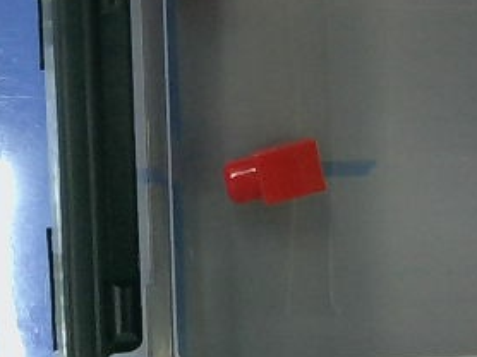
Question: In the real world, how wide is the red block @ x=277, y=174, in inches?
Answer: I'd estimate 1.3in.

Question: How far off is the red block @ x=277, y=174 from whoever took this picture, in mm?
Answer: Approximately 467mm.

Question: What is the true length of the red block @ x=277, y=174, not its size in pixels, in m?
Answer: It comes to about 0.056m.

